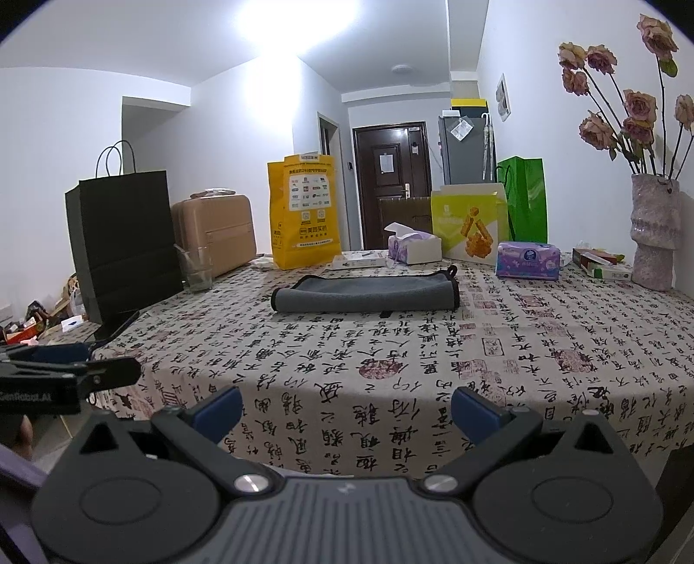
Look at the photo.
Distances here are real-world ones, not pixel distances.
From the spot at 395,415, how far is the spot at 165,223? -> It's about 28.3 in.
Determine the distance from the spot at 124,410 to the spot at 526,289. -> My estimate is 27.2 in.
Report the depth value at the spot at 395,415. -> It's roughly 10.8 in from the lens.
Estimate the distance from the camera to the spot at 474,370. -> About 11.6 in.
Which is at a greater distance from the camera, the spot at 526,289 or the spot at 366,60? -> The spot at 366,60, it's more distant.
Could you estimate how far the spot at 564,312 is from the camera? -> It's about 15.9 in away.
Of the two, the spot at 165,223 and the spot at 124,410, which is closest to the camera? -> The spot at 124,410 is closest.
